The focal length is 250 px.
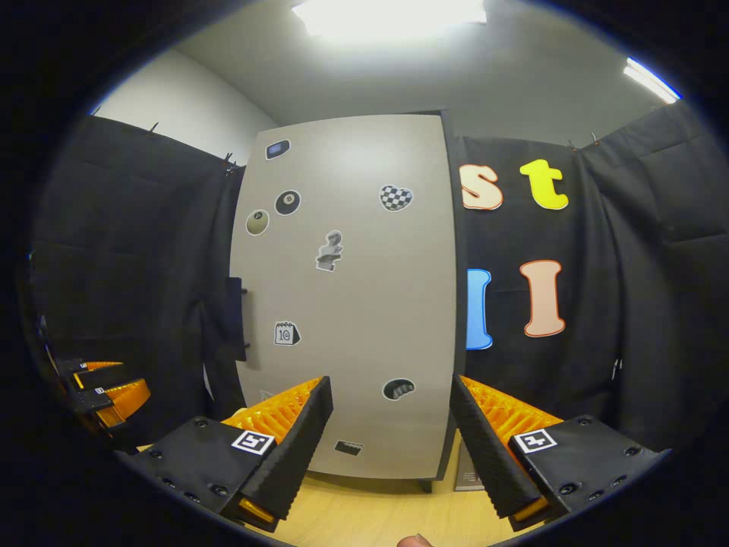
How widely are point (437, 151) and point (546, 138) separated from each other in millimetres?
1046

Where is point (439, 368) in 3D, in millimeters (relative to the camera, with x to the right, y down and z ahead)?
(101, 148, 300)

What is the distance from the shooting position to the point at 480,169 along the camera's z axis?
2.708 feet

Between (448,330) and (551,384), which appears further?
(551,384)

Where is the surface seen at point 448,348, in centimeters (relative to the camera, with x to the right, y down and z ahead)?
(11.3, 11.7, 30.5)

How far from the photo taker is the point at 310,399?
117 mm

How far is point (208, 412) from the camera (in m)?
0.81

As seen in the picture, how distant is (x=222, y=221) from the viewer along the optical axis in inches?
35.13

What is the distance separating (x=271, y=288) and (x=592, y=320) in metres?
0.96

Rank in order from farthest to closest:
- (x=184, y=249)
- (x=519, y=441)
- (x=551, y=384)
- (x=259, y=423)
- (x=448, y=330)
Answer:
(x=184, y=249)
(x=551, y=384)
(x=448, y=330)
(x=259, y=423)
(x=519, y=441)

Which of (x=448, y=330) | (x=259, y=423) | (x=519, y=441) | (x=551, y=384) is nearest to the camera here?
(x=519, y=441)

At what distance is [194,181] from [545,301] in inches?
67.76

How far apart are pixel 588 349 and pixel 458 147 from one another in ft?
3.49

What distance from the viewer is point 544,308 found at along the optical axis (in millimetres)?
670

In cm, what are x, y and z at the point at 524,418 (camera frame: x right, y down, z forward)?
(7.3, 7.8, 7.7)

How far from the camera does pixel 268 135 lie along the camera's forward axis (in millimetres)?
383

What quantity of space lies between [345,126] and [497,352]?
85.4 cm

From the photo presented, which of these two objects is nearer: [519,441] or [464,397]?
[519,441]

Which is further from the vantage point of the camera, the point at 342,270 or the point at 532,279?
the point at 532,279

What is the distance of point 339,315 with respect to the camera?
329 mm

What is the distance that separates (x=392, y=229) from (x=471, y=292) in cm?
55.6

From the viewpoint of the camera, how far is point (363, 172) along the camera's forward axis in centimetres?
35.0

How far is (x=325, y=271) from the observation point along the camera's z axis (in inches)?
13.36
